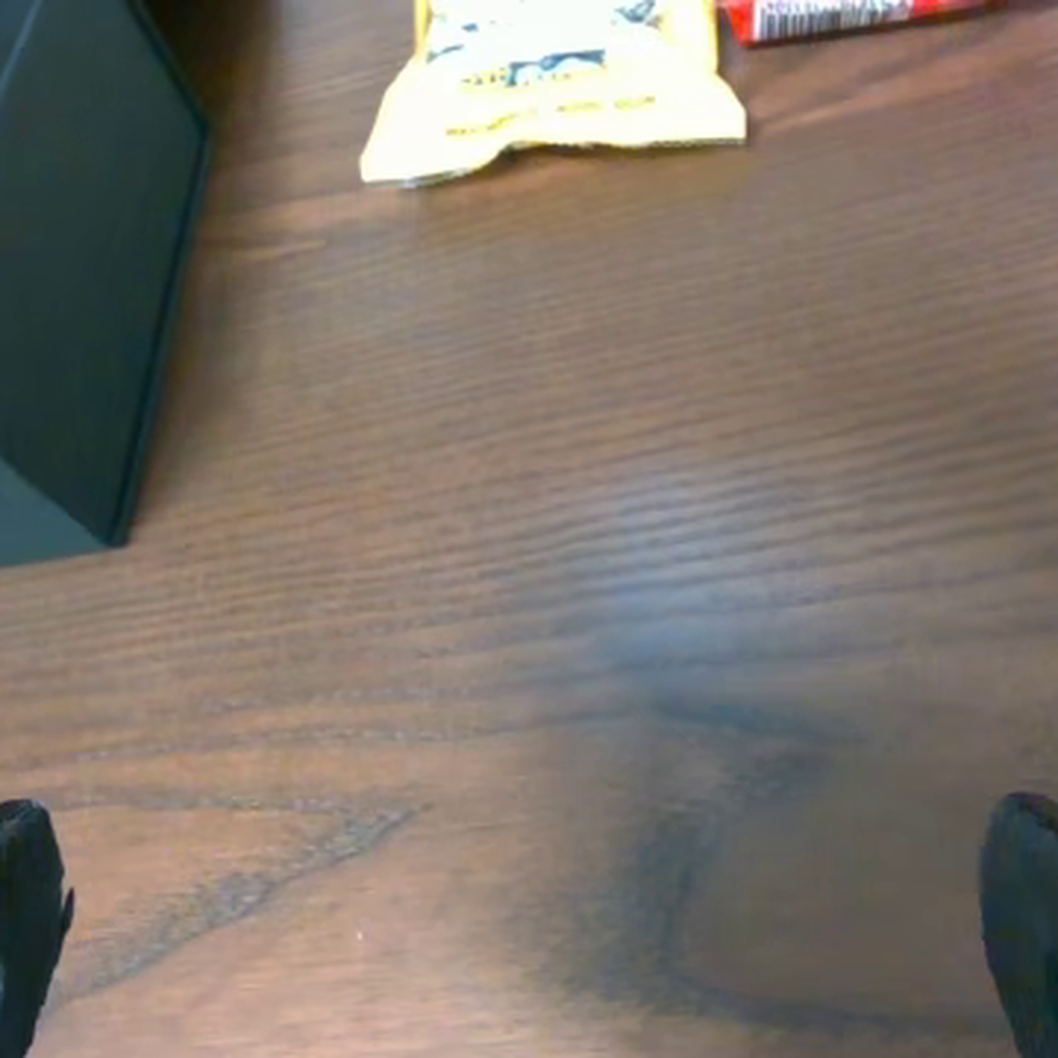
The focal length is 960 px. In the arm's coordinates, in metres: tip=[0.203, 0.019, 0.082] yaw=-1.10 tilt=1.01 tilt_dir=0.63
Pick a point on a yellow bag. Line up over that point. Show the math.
Yellow bag: at (545, 77)
Where the gripper would land: (637, 987)
Offset right in the picture ≈ -0.007 m
Offset up in the picture ≈ 0.235 m
Picture right, in the arm's axes = (cos(yaw), sin(yaw)) = (cos(-1.10), sin(-1.10)) = (0.454, -0.891)
Picture up, in the arm's axes = (-sin(yaw), cos(yaw)) = (0.891, 0.454)
Move = offset right × picture right + offset up × picture up = -0.007 × (0.454, -0.891) + 0.235 × (0.891, 0.454) = (0.206, 0.113) m
New position = tip + move = (0.203, 0.019) + (0.206, 0.113) = (0.409, 0.132) m
Distance to move = √(0.206² + 0.113²) = 0.235 m
Lined up to begin with (within 0.02 m)? 0.235 ≥ 0.02, so no
